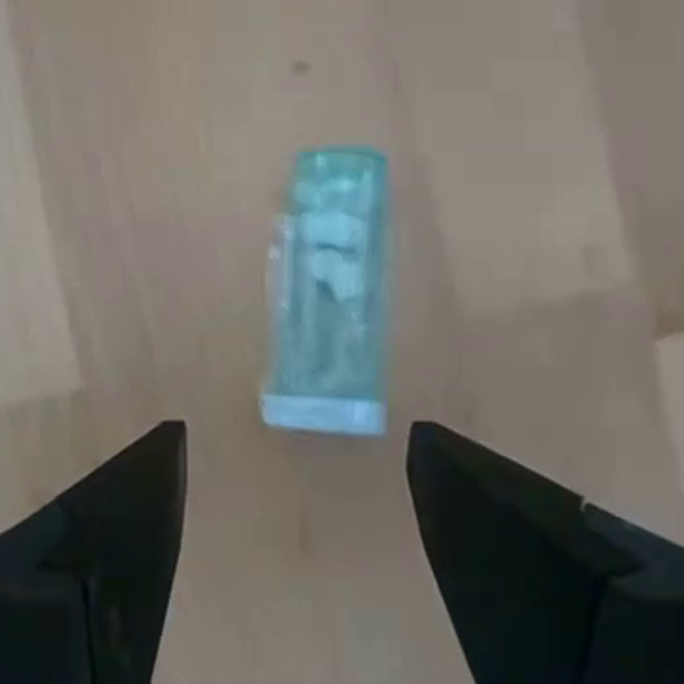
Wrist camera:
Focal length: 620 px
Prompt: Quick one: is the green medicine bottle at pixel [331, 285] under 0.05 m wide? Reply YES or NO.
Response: YES

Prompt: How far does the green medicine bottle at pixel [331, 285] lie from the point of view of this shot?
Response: about 0.143 m

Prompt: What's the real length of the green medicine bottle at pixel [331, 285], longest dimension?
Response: about 0.069 m

